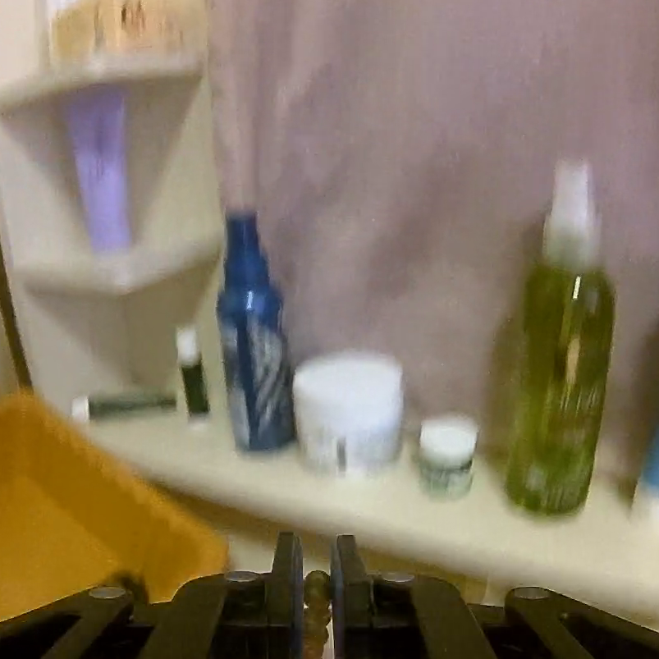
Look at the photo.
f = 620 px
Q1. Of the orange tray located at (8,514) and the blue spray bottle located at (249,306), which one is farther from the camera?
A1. the orange tray

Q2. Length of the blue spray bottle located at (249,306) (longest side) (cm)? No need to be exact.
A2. approx. 15cm

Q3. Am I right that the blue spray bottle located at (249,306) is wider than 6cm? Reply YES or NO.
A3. NO

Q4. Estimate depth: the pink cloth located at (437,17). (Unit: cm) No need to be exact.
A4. approx. 27cm

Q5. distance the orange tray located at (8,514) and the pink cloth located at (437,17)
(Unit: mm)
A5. approx. 446mm

